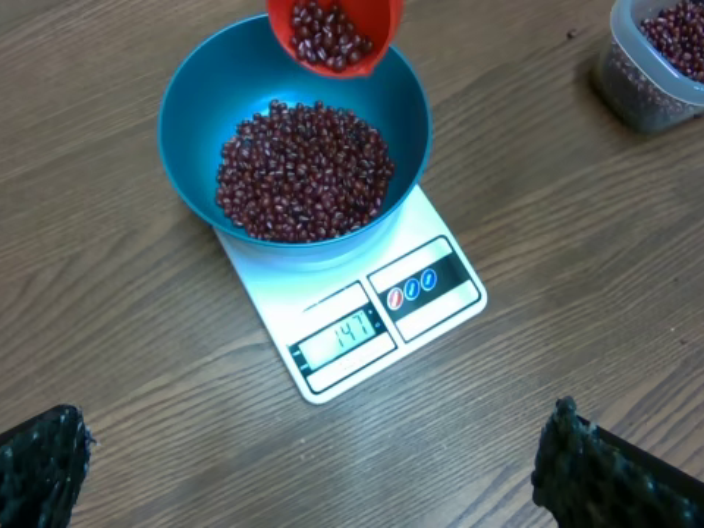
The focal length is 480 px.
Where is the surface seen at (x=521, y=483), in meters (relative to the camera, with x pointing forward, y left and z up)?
(0.330, -0.115, -0.149)

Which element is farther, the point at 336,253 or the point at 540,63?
the point at 540,63

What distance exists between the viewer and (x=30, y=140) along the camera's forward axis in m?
0.388

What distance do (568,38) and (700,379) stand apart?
12.36 inches

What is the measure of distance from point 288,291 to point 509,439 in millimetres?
186

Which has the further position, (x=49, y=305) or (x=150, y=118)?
(x=150, y=118)

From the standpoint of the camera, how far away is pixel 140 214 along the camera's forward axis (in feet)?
1.222

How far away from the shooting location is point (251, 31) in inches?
12.36

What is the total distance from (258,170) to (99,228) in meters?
0.145

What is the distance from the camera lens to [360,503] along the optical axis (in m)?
0.319

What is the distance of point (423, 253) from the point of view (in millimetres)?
356

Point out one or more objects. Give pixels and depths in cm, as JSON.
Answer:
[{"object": "deep blue round bowl", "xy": [179, 132], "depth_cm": 30.0}, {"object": "flat white rectangular scale", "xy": [348, 330], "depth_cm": 33.7}]

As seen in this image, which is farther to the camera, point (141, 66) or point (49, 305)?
point (141, 66)

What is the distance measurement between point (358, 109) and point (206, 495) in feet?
0.963

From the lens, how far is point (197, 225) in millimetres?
373

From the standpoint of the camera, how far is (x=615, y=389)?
355 mm

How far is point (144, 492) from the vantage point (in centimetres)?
31.0

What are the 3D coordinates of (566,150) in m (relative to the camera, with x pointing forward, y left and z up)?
(0.417, -0.182, 0.097)
